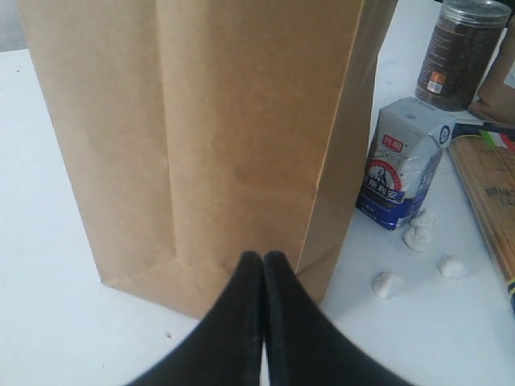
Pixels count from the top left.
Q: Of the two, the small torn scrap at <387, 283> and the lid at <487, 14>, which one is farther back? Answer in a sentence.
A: Measured from the camera, the farther of the small torn scrap at <387, 283> and the lid at <487, 14> is the lid.
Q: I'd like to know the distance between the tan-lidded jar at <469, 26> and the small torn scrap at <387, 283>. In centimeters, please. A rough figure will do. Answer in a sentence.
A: From the tan-lidded jar at <469, 26> to the small torn scrap at <387, 283> it is 33 centimeters.
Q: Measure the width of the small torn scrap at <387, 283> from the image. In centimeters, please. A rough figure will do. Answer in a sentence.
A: Side to side, the width of the small torn scrap at <387, 283> is about 2 centimeters.
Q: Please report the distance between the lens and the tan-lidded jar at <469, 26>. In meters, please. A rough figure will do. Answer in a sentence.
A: The distance from the camera to the tan-lidded jar at <469, 26> is 0.45 meters.
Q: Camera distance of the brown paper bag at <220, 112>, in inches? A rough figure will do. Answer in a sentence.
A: The distance between the lens and the brown paper bag at <220, 112> is 6 inches.
